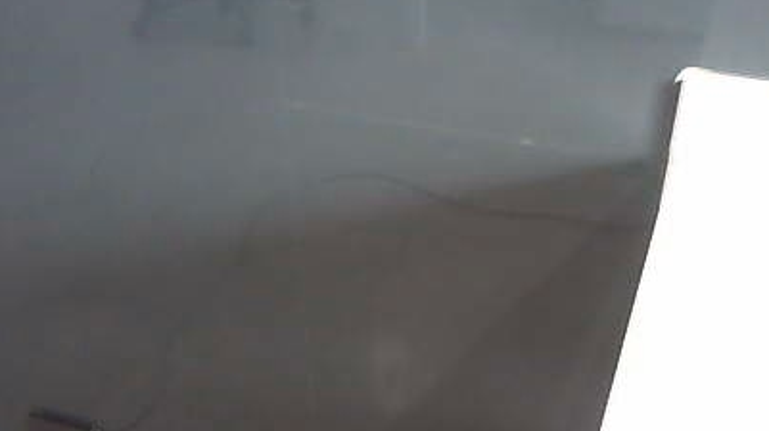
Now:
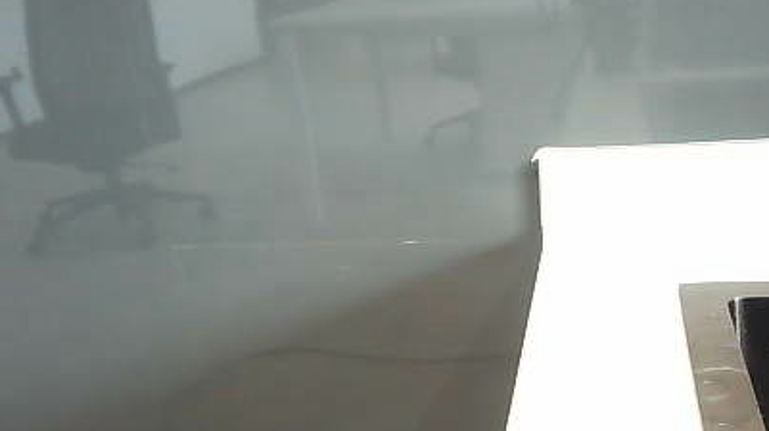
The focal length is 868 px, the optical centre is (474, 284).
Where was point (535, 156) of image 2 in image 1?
[680, 74]
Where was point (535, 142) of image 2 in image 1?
[682, 59]
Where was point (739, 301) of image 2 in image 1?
out of view
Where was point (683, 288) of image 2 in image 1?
out of view
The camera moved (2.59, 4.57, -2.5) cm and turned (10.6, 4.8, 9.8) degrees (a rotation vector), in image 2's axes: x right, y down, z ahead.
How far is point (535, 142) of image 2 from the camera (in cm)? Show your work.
In image 1: (682, 59)
Lens distortion: small
With the camera's turn undone = (682, 59) rotated by (-10.6, -4.8, -9.8) degrees = (575, 201)
Shift in y = 201 − 142 = 59 px
Pixels from centre = 201 − 284 = -83 px
Depth = (focal length × move down − pixels from centre × move ahead) ÷ shift = (868 × 4.57 − (-83) × (-2.5)) ÷ 59 = (3966.76 − 207.5) ÷ 59 = 3759.26 ÷ 59 = 63.7 cm
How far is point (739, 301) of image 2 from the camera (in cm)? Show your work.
In image 1: out of view, so can't triangulate
Depth by eye ≈ 48.4 cm
